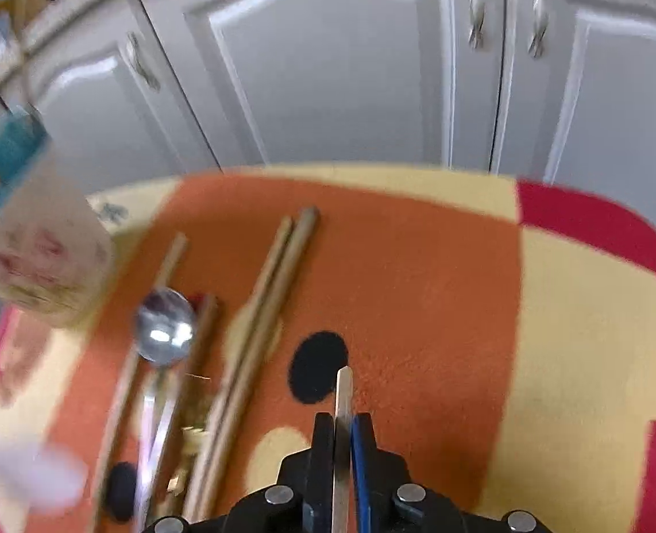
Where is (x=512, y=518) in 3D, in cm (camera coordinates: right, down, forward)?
(4.2, 5.4, 5.6)

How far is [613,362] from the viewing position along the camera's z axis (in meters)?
0.130

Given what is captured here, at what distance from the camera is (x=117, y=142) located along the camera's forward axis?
0.561 metres

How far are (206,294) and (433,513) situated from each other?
0.171m

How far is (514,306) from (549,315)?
0.020 metres

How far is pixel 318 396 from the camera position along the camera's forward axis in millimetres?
152

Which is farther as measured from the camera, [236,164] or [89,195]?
[89,195]

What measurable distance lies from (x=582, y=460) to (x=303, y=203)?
0.704ft

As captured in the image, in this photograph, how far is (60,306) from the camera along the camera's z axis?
204mm

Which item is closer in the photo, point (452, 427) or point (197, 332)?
point (452, 427)

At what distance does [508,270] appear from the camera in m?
0.172

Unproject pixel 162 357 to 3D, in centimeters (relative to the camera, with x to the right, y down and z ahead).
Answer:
(-9.1, 4.6, 17.4)

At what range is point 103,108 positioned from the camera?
49.4 cm

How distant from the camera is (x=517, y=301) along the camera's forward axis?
0.160 meters

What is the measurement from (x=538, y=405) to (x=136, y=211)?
322 millimetres

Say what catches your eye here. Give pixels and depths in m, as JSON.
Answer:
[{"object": "single chopstick", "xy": [344, 393], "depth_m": 0.121}]

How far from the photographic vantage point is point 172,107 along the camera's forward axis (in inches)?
19.35

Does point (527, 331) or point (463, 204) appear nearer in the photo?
point (527, 331)
